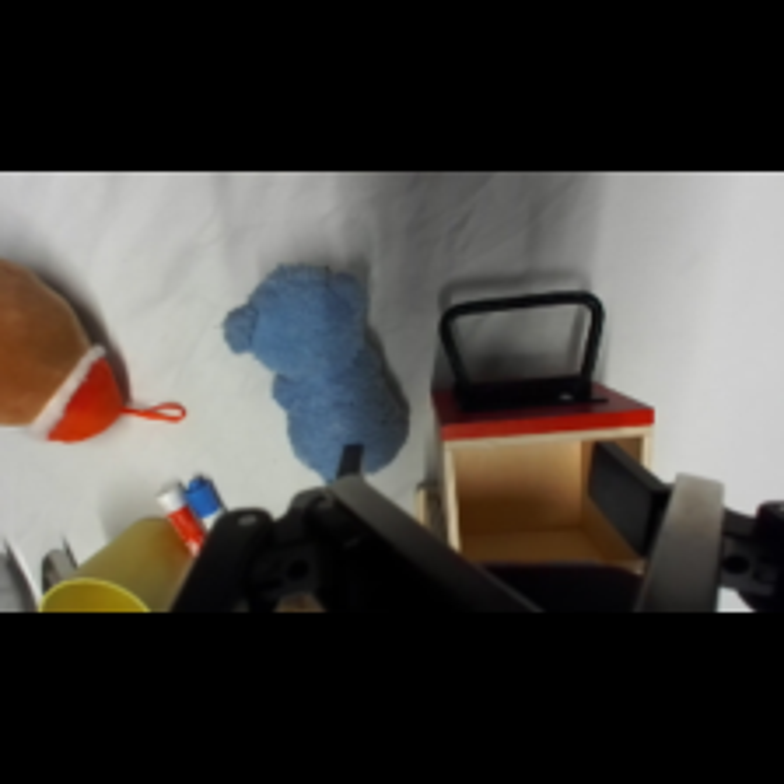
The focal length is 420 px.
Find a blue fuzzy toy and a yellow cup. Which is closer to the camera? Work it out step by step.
Blue fuzzy toy: pixel (306, 323), depth ≈ 23.3 cm
Yellow cup: pixel (148, 565), depth ≈ 30.5 cm
Compare the depths: 23.3 < 30.5
Closer: blue fuzzy toy
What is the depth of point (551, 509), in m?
0.33
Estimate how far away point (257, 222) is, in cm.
27.8
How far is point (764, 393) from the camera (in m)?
0.31
